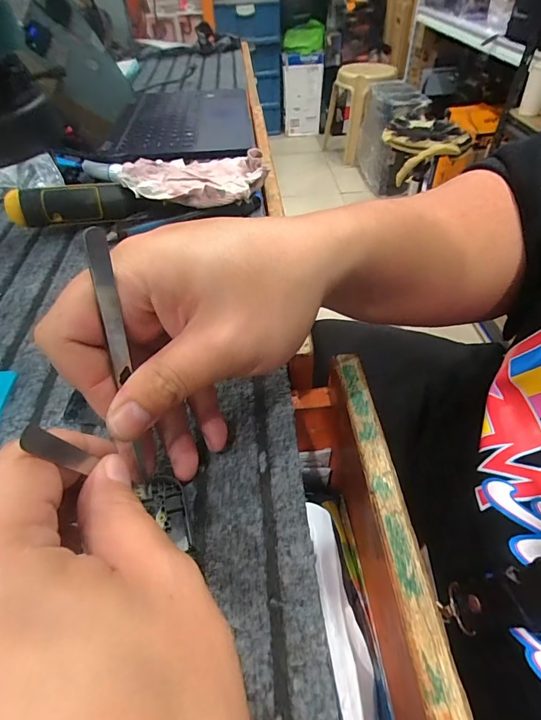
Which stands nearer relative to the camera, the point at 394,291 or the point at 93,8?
the point at 394,291

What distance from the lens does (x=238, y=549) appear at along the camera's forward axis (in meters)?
0.190

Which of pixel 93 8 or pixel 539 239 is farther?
pixel 93 8

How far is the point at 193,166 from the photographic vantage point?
47.6 cm

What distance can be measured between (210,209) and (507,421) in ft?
1.056

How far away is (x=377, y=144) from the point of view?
230.9cm

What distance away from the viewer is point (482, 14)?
1710mm

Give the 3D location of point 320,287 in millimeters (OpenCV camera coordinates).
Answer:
(23, -33, 177)

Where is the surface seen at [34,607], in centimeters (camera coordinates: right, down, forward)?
(-4.8, 5.0, 7.9)

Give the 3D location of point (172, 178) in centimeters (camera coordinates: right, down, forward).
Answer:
(-10.2, -19.0, 40.5)

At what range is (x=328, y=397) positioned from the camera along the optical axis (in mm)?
282

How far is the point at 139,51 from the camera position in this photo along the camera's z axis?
0.958 metres

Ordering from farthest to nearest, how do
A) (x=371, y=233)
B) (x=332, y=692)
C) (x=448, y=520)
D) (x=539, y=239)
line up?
1. (x=448, y=520)
2. (x=539, y=239)
3. (x=371, y=233)
4. (x=332, y=692)

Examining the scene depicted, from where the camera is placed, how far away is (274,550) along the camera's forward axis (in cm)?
19.0

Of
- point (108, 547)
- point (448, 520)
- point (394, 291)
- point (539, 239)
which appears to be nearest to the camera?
point (108, 547)

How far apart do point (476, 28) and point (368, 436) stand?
2304mm

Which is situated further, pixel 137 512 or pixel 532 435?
pixel 532 435

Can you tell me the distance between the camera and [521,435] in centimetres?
25.7

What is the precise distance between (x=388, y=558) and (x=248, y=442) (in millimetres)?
95

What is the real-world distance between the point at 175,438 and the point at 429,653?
0.493 feet

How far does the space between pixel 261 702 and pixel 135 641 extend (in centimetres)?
10.6

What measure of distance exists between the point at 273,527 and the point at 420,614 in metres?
0.075

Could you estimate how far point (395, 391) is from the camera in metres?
0.463
